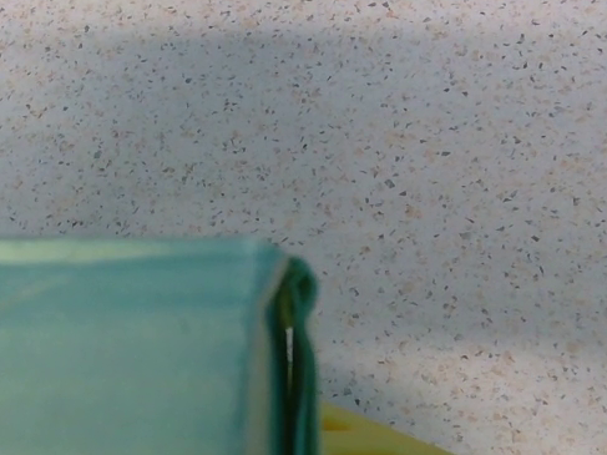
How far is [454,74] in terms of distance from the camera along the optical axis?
23.6 centimetres

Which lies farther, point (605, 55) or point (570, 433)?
point (605, 55)

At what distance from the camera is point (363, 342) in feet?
0.680

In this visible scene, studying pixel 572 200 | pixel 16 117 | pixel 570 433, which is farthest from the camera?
pixel 16 117

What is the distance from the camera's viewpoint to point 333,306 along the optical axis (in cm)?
21.4

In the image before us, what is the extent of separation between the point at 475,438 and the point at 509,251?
0.077 meters

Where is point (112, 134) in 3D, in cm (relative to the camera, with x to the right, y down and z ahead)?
(-10.3, -5.1, 25.9)

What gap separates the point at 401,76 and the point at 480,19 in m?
0.047

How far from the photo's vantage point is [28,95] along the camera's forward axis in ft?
0.909

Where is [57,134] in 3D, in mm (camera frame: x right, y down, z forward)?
(-137, -52, 265)

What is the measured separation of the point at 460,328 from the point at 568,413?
0.049 meters

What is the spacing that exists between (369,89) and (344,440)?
19.6cm

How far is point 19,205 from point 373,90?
19.7 cm

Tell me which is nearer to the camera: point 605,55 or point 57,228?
point 605,55

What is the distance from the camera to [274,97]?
0.814 feet

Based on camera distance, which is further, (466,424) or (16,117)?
(16,117)

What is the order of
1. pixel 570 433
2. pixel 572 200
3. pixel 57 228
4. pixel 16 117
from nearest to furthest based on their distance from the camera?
1. pixel 570 433
2. pixel 572 200
3. pixel 57 228
4. pixel 16 117

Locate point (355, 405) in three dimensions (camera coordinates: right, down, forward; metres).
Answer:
(0.021, 0.074, 0.201)

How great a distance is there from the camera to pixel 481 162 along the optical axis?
221mm

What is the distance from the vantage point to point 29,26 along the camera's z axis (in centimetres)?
29.2

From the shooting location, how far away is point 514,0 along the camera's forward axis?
9.49 inches

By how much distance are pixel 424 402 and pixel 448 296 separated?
4.4 centimetres

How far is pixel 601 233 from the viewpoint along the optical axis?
20.4 centimetres
